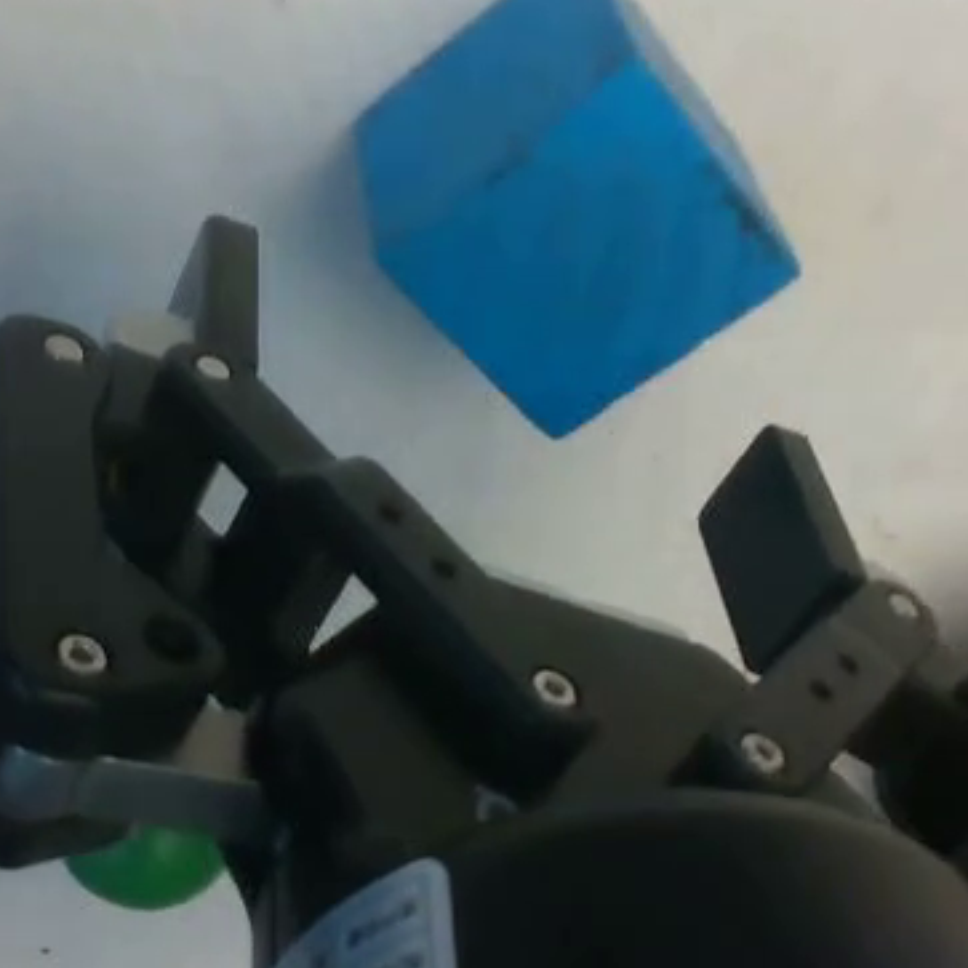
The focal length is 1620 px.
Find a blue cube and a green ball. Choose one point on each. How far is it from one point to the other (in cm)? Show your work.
Blue cube: at (574, 190), depth ≈ 24.2 cm
Green ball: at (148, 868), depth ≈ 35.8 cm
Gap across the image ≈ 14.2 cm
Depth gap = 35.8 - 24.2 = 11.6 cm
Distance = sqrt(gap across the image^2 + depth gap^2) = sqrt(14.2^2 + 11.6^2) = 18.3 cm
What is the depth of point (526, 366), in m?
0.26
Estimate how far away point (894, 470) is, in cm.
34.6
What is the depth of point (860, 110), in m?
0.29
